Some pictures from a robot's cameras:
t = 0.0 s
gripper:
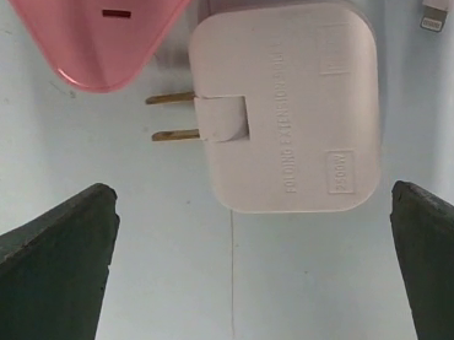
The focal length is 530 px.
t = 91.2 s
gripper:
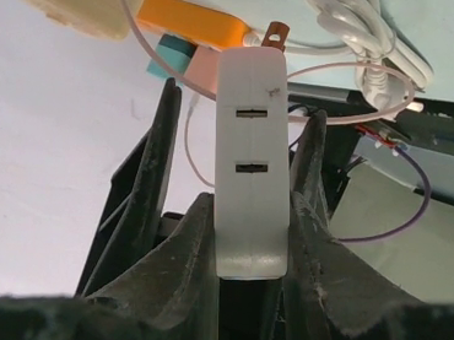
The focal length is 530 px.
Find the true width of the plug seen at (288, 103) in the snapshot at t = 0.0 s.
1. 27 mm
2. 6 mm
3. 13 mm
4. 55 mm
4. 55 mm

